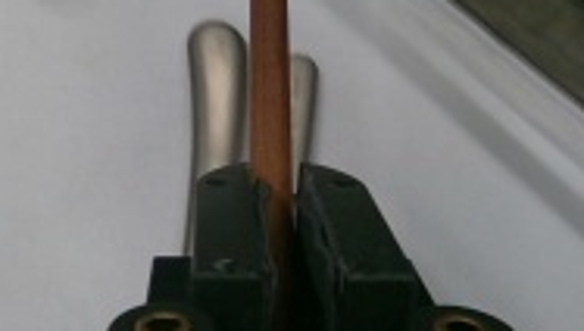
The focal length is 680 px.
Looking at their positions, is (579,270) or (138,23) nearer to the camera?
(579,270)

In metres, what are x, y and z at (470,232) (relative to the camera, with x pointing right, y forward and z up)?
(0.046, 0.185, -0.018)

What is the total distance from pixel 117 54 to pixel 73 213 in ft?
0.18

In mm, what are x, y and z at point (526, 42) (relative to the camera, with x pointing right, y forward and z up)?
(67, 206, 36)

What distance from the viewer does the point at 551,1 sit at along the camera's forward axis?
19.1 cm

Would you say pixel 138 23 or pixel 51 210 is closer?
pixel 51 210

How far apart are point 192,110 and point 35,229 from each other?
0.06m

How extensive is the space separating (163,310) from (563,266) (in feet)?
0.46

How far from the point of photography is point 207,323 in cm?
6.9

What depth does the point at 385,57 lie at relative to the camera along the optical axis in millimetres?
211

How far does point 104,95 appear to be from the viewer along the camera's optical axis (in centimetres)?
20.1

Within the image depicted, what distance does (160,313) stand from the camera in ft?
0.23

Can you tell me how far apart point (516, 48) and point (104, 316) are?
0.14 meters

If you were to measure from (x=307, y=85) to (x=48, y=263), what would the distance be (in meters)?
0.09

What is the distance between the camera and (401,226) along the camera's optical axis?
7.29 inches

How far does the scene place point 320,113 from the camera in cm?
20.1

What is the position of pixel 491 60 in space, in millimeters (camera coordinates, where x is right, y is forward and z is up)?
(59, 213, 31)

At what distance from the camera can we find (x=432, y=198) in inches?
7.47

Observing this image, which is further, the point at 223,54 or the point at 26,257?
the point at 223,54

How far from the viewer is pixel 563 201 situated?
19.1 centimetres

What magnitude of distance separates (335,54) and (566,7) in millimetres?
63
